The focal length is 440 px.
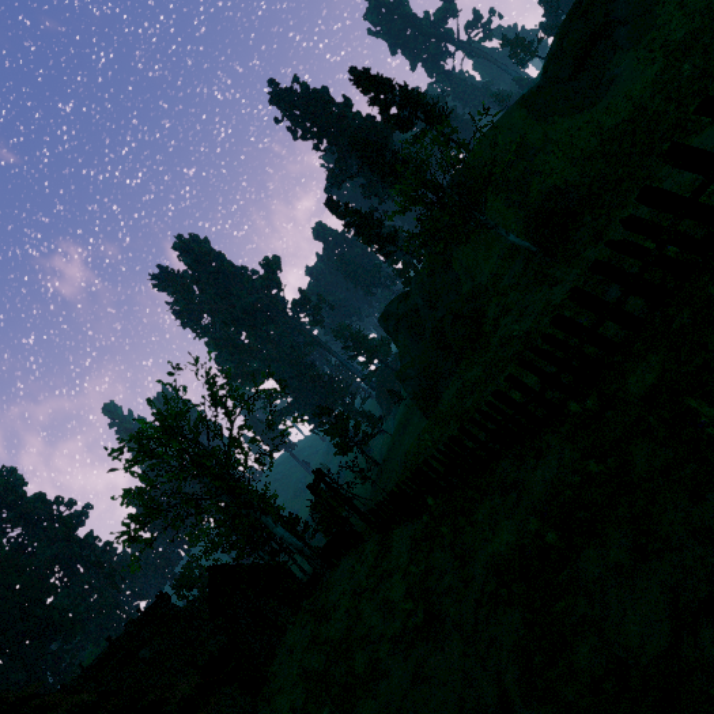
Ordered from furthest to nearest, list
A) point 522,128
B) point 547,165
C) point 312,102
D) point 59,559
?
point 59,559 → point 312,102 → point 522,128 → point 547,165

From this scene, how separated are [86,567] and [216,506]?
47.3 m

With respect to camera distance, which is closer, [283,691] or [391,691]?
[391,691]

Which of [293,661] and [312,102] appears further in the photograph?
[312,102]

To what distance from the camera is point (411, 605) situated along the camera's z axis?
36.7 feet

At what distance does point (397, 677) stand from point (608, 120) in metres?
33.9

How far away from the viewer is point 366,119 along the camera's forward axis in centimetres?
7178

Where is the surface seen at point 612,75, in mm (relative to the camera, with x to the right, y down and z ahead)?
(17176, -19104, 29796)

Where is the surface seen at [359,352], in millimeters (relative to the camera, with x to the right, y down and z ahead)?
(298, -979, 77883)

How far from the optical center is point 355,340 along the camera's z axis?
258ft

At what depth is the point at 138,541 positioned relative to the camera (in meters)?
25.1

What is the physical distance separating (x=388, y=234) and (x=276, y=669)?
47926mm

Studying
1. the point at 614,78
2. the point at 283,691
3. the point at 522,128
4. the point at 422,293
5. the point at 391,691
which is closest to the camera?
the point at 391,691

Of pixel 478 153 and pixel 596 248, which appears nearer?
pixel 596 248

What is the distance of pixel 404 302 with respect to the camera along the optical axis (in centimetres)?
5528

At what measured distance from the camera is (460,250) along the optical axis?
44.8 meters

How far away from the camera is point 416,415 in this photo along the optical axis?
54.1 meters

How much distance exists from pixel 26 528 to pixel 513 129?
319ft

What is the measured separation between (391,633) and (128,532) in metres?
19.9

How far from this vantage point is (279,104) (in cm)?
7385

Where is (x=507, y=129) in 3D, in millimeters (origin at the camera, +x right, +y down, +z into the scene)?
(13023, -19857, 37965)

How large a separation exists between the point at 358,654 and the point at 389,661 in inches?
119

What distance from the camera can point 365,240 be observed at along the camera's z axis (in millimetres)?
59342
